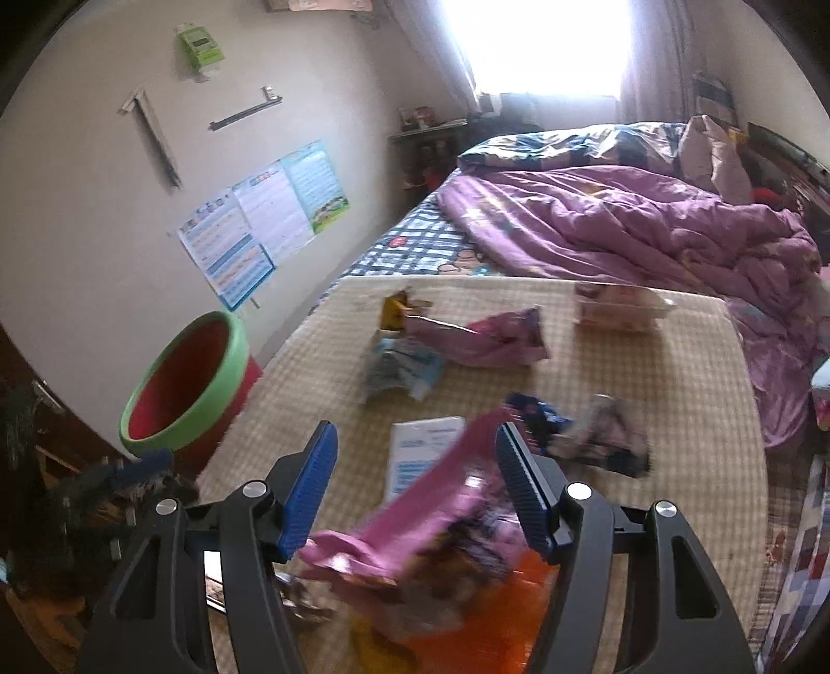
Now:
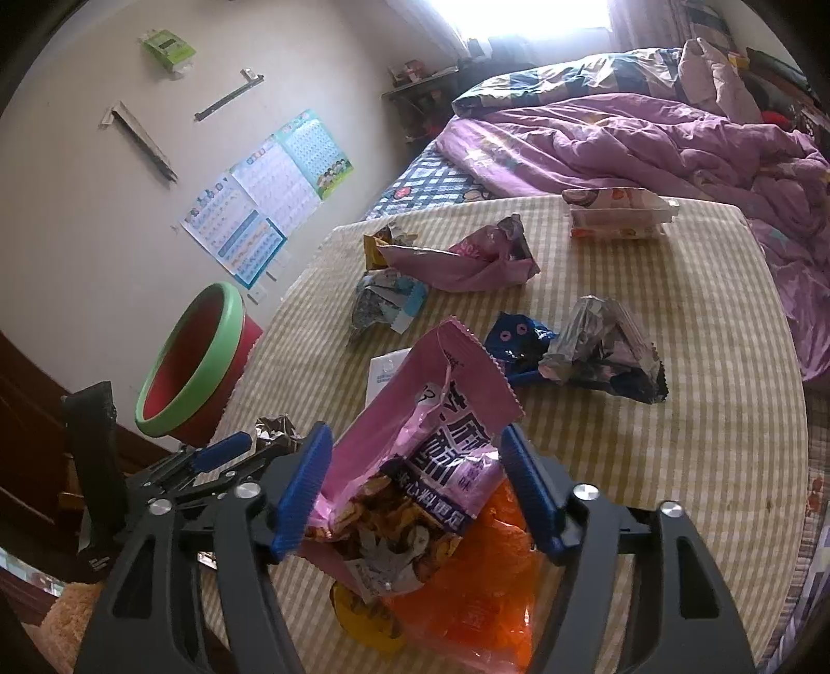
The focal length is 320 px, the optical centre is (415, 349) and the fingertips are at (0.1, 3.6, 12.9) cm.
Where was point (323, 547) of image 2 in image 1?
[363, 592]
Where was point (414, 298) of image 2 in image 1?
[432, 368]
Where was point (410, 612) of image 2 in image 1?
[435, 654]
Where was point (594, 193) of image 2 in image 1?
[601, 287]
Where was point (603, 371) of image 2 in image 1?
[597, 450]
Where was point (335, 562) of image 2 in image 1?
[374, 606]
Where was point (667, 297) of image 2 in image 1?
[654, 385]
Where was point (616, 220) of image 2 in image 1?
[618, 314]
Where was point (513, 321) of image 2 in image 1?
[523, 401]
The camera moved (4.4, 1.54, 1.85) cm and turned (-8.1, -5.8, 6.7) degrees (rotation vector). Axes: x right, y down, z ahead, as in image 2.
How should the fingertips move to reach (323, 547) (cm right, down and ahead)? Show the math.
Match in image 1: (363, 592)
Lens distortion: too large to triangulate
Depth ≈ 11.8 cm
Right of the camera ≈ -4.1 cm
Down from the camera ≈ 8.8 cm
Offset = (right, down, depth) - fingertips = (-4.1, 8.8, 11.8) - (0.1, 3.6, 12.9) = (-4.2, 5.2, -1.1) cm
Would the fingertips close on that exact spot? no
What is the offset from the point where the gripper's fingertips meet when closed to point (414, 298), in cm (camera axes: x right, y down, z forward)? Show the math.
Match in image 1: (432, 368)
Lens distortion: small
Without the rotation = (432, 368) rotated by (8.1, 5.8, -6.7) degrees = (464, 319)
Disparity in x = 464 - 414 = 50 px
Pixels from centre = 464 - 415 = 49 px
Depth = (focal length · move right - pixels from centre · move ahead) / disparity = (320 · 4.4 - 49 · 1.85) / 50 = (1408 - 90.65) / 50 = 1317.35 / 50 = 26.3 cm
Right of the camera = (x - centre x) · depth / focal length = (414 - 415) · 26.3 / 320 = -0.1 cm
Down from the camera = (y - centre y) · depth / focal length = (298 - 349) · 26.3 / 320 = -4.2 cm
Offset = (right, down, depth) - fingertips = (-0.1, -4.2, 26.3) - (0.1, 3.6, 12.9) = (-0.2, -7.8, 13.4) cm
Would the fingertips close on that exact spot? no
